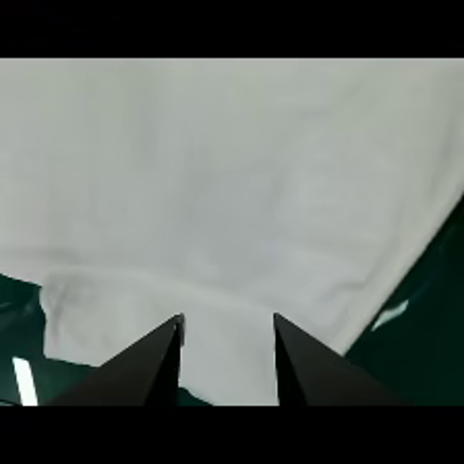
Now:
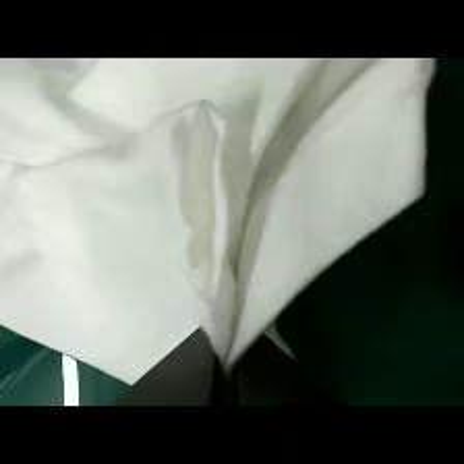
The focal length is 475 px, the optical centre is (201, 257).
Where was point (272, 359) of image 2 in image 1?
on the gripper
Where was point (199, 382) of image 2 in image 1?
on the gripper
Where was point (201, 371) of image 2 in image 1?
on the gripper
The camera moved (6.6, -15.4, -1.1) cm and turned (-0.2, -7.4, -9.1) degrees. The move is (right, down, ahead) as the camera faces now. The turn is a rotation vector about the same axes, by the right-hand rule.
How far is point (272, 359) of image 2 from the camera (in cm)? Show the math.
Match in image 1: it moves with the camera, so can't triangulate
Estimated depth ~ 12.5 cm
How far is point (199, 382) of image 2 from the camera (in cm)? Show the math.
Match in image 1: it moves with the camera, so can't triangulate
Estimated depth ~ 11.4 cm
